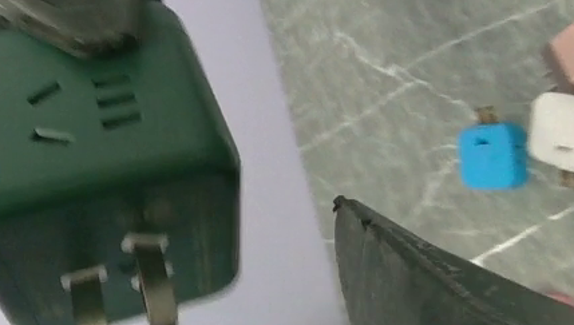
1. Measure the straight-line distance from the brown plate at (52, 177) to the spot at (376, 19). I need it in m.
brown plate not visible
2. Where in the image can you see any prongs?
(158, 298)
